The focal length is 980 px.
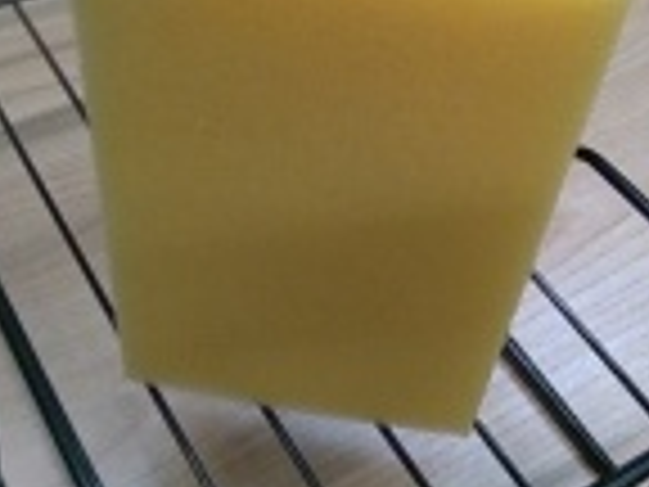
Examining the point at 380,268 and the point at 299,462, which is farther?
the point at 299,462

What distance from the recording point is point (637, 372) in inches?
9.71

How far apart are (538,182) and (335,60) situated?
0.034 m

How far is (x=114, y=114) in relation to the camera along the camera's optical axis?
5.44 inches

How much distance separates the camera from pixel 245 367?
182 millimetres

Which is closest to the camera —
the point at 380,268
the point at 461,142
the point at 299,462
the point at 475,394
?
the point at 461,142

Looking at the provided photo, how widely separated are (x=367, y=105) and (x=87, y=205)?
0.153 metres

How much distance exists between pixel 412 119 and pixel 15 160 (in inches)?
6.84

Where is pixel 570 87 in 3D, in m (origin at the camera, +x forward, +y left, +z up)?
(0.123, -0.031, 0.020)

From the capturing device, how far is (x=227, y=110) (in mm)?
134

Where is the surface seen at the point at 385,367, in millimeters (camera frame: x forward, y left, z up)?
(175, -11, -22)

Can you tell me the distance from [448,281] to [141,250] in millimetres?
50

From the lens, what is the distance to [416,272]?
0.154 m

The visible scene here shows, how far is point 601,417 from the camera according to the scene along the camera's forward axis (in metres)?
0.238

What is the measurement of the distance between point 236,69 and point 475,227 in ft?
0.139

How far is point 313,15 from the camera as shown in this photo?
0.397ft

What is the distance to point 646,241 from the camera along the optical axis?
0.899ft

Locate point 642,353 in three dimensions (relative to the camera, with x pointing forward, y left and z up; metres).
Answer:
(0.250, -0.082, -0.029)

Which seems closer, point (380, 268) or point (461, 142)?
point (461, 142)

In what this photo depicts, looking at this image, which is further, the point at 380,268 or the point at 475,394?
the point at 475,394

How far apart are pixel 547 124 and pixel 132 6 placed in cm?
5.5

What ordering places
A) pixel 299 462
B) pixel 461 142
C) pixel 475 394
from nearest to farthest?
pixel 461 142 < pixel 475 394 < pixel 299 462

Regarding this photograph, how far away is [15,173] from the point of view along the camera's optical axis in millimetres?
272
